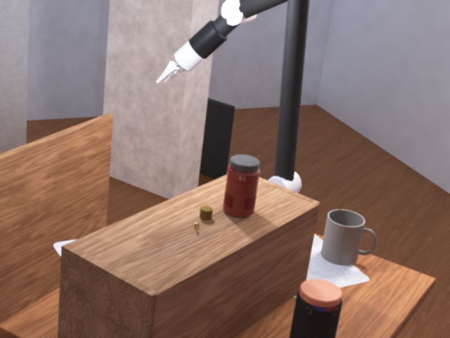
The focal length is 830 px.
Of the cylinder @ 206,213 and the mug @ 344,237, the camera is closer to the cylinder.
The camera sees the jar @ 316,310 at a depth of 154cm.
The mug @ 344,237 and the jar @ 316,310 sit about 41cm from each other.
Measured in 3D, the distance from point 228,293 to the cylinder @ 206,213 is 16cm.
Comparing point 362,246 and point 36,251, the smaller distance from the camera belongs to point 36,251.
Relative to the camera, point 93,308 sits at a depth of 145cm.
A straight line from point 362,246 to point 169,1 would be 143cm long.
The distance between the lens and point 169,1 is 371cm.
